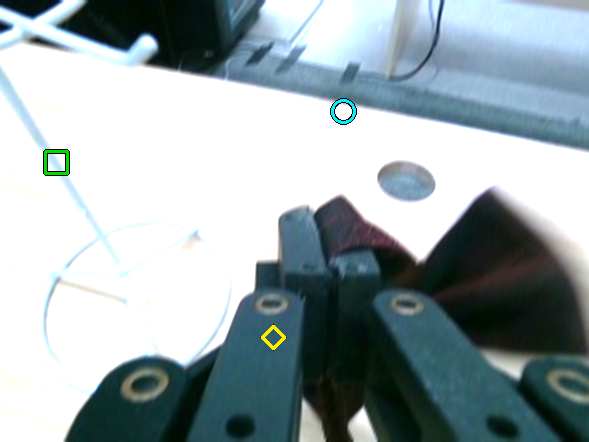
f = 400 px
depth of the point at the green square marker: 19 centimeters.
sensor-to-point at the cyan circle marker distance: 41 centimeters.
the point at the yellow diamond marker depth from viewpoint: 6 centimeters.
